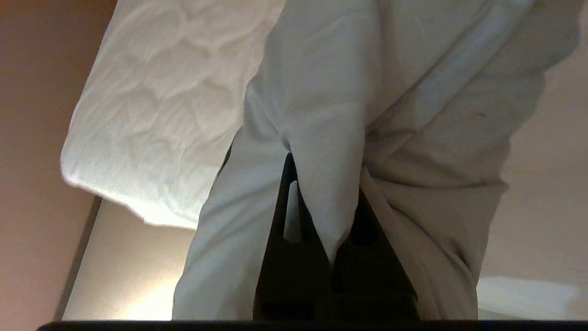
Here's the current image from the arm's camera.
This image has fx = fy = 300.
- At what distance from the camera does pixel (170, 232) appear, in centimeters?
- ~161.7 cm
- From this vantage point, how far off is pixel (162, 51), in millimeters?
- ~870 mm
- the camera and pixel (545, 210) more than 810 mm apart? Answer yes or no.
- no
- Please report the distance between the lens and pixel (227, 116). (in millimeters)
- ~660 mm
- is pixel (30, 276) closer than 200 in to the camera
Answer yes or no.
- yes
